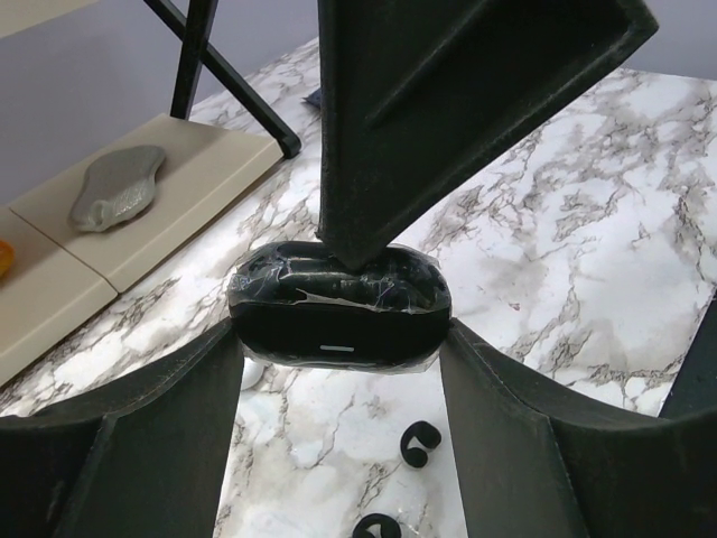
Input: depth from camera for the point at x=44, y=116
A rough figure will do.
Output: Around 21 inches.
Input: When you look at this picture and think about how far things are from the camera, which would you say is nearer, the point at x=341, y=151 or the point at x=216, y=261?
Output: The point at x=341, y=151, by the look of it.
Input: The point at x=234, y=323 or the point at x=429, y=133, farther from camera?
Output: I'd go with the point at x=234, y=323.
